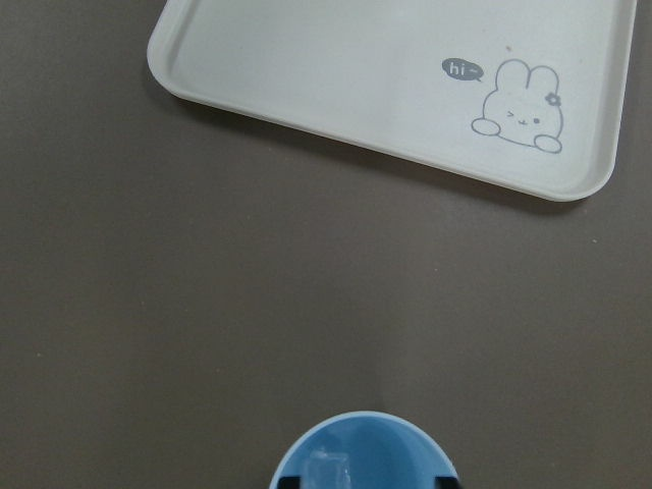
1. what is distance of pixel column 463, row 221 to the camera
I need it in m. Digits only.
0.294
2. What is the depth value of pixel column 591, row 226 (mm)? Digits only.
295
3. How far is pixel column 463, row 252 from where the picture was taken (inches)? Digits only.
11.4
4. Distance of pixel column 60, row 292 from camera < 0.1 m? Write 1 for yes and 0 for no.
0
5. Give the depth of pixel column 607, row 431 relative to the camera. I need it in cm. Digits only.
26.4
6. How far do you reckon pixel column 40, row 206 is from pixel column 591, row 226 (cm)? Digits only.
34.3
